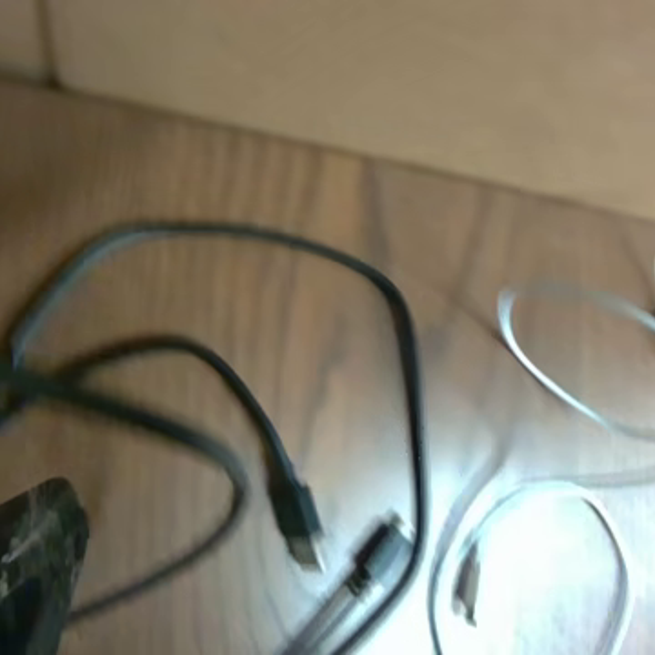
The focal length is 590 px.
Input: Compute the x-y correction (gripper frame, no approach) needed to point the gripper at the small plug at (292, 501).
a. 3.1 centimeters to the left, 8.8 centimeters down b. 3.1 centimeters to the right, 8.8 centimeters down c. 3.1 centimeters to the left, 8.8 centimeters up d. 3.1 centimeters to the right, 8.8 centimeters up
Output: a
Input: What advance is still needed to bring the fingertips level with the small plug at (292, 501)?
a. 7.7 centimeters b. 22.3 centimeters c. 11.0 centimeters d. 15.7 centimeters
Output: c
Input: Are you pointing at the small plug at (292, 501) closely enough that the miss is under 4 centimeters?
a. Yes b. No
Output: b
